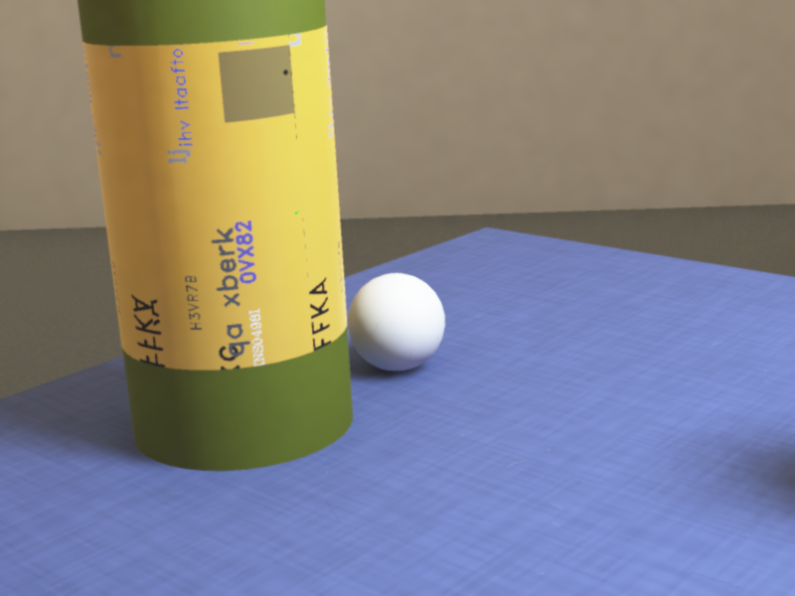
What is the distance between the camera and the ball at (x=396, y=322)? Answer in cm. Just the number.
50.8
Edge to edge, how wide is the ball at (x=396, y=322)? Answer in cm. Just the number.
4.2
